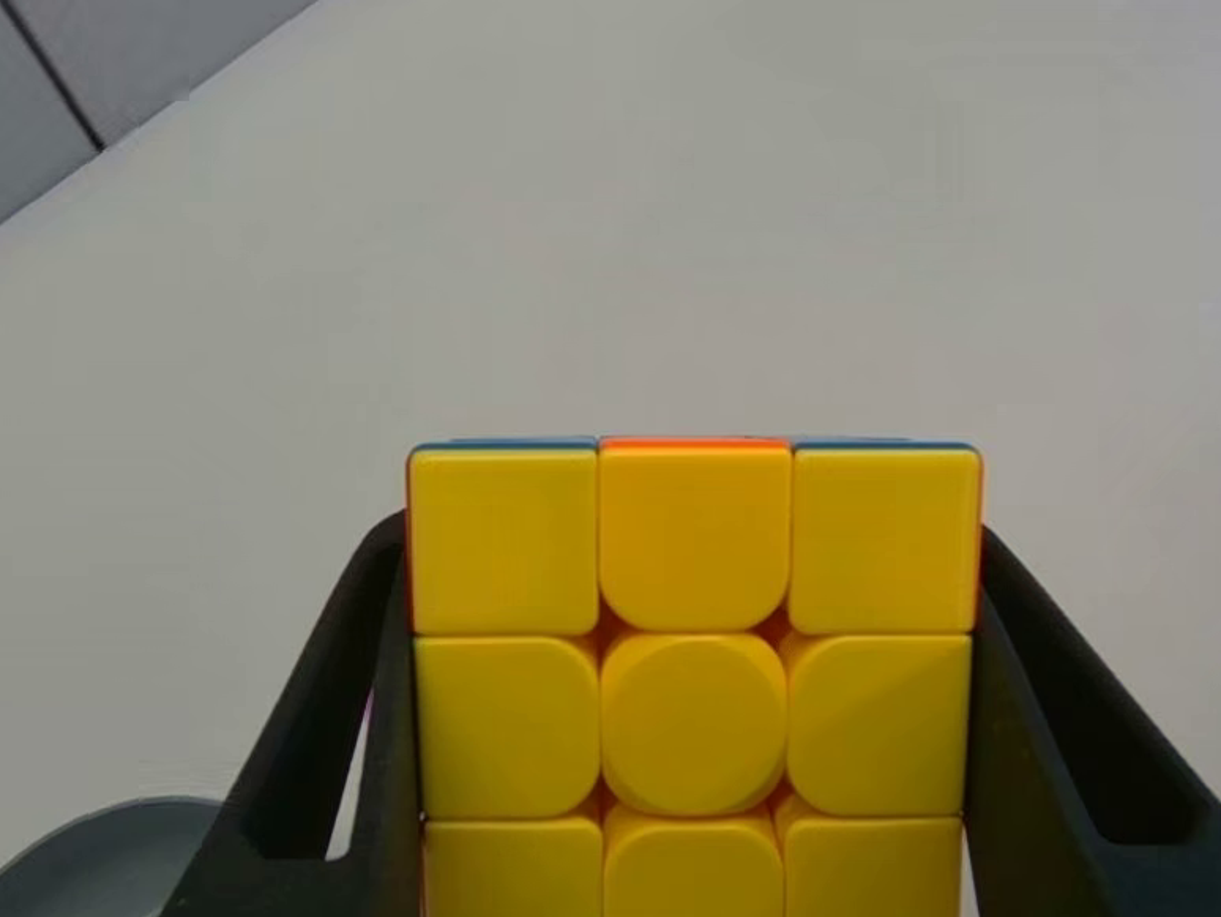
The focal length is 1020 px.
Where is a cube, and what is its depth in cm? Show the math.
Location: (505, 684)
Endpoints: (507, 636), (507, 818)
Apparent span = 818 - 636 = 182 px
True span ≈ 2.0 cm
Distance from the camera = focal length · true span / apparent span = 1020 · 2.0 / 182 = 11.2 cm
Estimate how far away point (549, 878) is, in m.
0.114
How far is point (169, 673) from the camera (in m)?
0.254
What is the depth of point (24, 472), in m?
0.285
